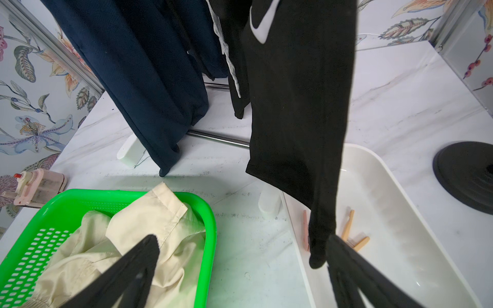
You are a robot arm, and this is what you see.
What's the approach distance from the fingertips to the white tray at pixel (x=404, y=251), in inches? Tell me briefly.
Answer:
Roughly 3.9 in.
Left or right of the gripper: the white tray at pixel (x=404, y=251)? Tell me briefly.
Answer:
Right.
